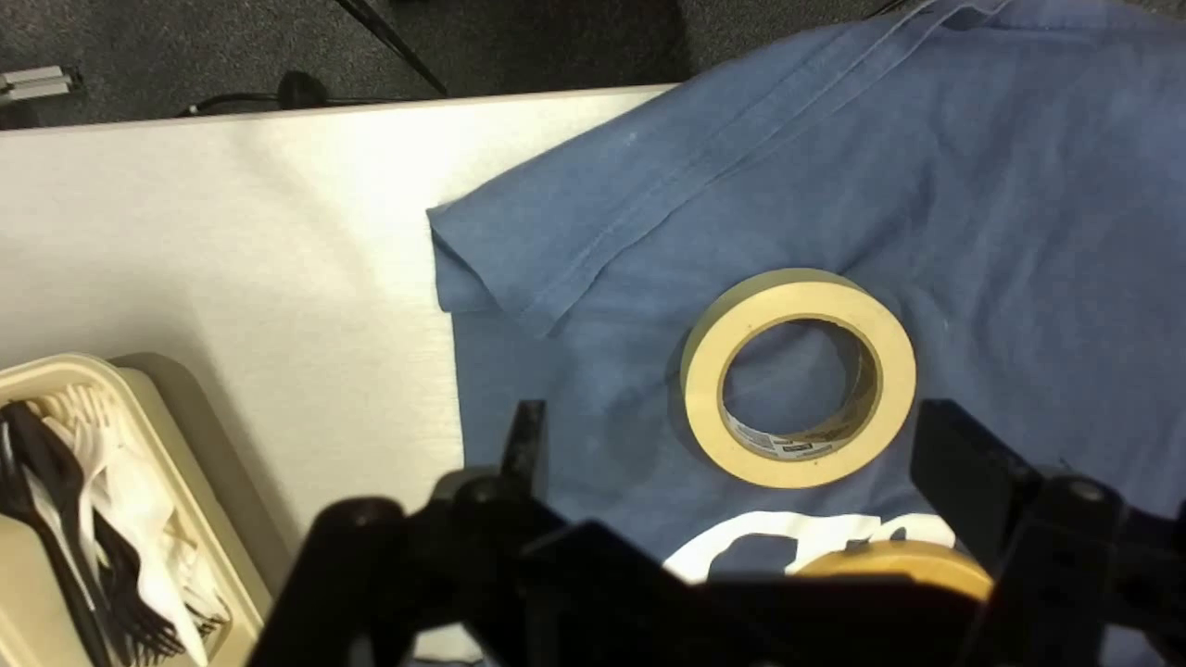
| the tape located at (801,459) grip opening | 0.114m |
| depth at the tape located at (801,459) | 0.357m |
